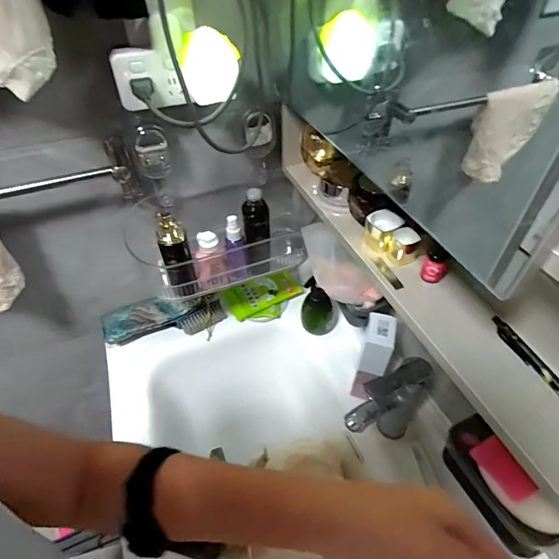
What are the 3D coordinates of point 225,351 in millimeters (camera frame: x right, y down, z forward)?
(-111, 148, 767)

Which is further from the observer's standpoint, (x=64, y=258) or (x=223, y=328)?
(x=223, y=328)

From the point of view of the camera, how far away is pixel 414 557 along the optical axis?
0.207m

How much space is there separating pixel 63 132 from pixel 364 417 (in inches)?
22.42

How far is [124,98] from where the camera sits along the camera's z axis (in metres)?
0.493

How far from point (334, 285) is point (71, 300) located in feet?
1.573

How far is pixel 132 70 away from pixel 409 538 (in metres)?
0.533

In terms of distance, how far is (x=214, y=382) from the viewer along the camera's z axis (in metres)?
0.783

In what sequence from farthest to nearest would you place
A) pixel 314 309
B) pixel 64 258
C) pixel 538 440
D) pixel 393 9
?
pixel 314 309 > pixel 64 258 > pixel 393 9 > pixel 538 440

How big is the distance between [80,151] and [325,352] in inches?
22.13

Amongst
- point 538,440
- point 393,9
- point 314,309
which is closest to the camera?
point 538,440

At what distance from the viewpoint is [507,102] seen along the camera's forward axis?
0.712 meters

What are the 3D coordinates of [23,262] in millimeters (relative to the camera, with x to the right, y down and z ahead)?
(-413, -28, 605)

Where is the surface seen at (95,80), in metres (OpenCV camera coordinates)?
(-0.234, -0.252, 0.476)

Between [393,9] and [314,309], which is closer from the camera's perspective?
[393,9]

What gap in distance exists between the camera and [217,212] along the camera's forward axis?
0.678 metres

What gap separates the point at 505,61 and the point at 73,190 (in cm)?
82.6

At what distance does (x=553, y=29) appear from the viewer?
28.02 inches

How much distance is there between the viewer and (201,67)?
17.84 inches

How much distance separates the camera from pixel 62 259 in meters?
0.619

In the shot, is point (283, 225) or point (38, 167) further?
point (283, 225)

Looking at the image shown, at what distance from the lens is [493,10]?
51.8cm

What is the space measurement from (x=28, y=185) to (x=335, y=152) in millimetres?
433
